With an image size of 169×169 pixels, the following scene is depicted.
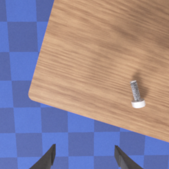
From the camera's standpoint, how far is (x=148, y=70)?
24.5cm

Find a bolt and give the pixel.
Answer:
[136,96]

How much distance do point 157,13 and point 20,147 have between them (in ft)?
1.202

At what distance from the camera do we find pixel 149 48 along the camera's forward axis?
241 mm

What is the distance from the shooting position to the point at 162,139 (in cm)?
26.3

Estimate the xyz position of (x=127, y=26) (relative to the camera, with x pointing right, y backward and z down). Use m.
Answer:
(0.079, -0.234, -0.105)

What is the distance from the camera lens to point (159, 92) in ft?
0.823

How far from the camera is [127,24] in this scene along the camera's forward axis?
0.765ft

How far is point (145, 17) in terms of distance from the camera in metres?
0.234

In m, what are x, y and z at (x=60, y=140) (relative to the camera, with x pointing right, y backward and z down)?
(-0.050, -0.249, 0.115)

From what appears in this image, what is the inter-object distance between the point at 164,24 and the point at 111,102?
0.173 metres

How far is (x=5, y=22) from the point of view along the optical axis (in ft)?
0.719

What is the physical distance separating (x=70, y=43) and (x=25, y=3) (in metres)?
0.104

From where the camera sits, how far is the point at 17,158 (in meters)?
0.247

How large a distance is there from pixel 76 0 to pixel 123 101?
20.6 centimetres
